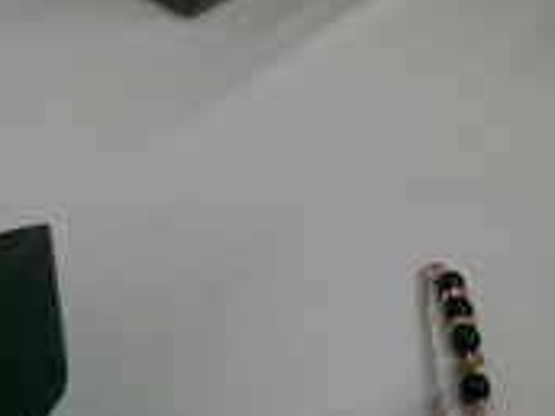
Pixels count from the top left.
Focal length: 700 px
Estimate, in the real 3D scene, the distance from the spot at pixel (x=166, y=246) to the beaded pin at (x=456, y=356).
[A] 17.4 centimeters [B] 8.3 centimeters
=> B
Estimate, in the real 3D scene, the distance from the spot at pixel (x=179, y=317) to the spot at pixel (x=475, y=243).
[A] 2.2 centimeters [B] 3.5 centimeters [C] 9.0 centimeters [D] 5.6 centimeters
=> C
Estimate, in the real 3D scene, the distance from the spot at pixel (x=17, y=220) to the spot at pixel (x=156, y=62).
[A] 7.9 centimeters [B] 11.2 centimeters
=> A
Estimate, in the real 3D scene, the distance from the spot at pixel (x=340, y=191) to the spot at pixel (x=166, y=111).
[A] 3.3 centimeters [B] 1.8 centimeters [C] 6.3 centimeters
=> C
